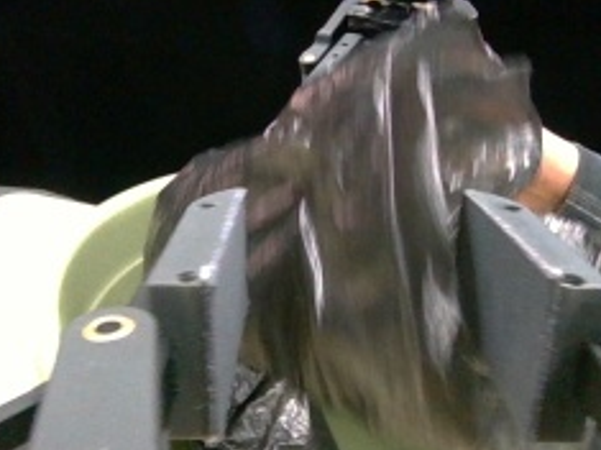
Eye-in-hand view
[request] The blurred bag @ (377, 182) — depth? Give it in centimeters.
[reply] The depth is 12.1 cm.
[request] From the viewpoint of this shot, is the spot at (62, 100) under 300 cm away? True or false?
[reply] True.
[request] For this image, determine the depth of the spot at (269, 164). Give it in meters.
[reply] Roughly 0.150 m.
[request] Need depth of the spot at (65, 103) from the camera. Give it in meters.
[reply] That's 1.573 m.
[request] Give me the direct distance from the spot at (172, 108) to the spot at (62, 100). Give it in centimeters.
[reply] Close to 34.3 cm.
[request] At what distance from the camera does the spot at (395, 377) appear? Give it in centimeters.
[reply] Depth: 11.4 cm.
